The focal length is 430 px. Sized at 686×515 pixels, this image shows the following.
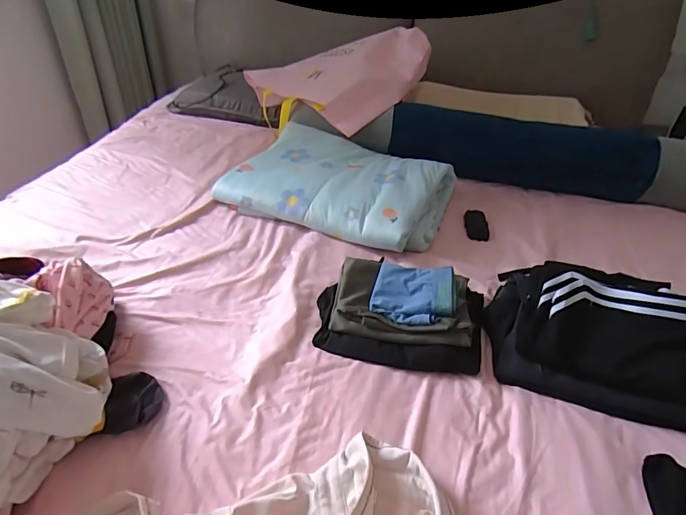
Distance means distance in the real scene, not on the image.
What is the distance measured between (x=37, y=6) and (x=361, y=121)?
121.2 centimetres

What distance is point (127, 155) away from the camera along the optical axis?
127.4 cm

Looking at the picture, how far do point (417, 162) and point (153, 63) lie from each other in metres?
1.484

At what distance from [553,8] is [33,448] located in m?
1.762

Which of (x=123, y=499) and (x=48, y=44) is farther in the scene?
(x=48, y=44)

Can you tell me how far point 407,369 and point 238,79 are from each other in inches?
49.05

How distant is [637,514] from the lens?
0.548 metres

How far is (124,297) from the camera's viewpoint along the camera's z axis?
78.8cm

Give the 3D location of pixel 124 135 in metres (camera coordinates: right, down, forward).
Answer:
(-0.703, -0.390, 1.385)

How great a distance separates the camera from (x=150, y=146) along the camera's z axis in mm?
1332

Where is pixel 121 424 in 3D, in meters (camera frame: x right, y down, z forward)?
(-0.305, 0.229, 0.590)

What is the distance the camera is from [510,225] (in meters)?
1.087

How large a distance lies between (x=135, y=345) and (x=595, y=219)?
3.631 feet

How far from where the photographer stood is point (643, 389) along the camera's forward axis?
0.657 m

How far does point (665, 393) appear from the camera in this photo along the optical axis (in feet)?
2.132

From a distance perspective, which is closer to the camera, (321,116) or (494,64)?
(321,116)

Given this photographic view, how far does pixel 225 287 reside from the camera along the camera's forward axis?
2.710ft

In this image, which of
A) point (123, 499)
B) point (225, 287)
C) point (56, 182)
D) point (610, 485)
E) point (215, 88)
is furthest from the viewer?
point (215, 88)

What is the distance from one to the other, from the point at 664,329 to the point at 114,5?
79.49 inches

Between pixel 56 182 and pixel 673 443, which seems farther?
pixel 56 182

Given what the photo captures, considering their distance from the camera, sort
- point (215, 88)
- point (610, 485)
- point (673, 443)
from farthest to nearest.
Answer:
point (215, 88), point (673, 443), point (610, 485)

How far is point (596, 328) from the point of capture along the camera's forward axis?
0.692m

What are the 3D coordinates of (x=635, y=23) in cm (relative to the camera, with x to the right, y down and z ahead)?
(97.6, -77.9, 147.2)
